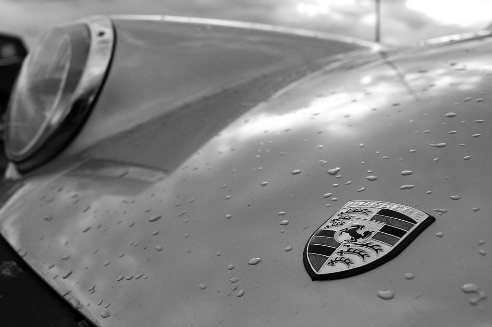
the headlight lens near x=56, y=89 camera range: 960 millimetres
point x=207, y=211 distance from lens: 697 millimetres
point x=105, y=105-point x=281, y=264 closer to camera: Point x=281, y=264
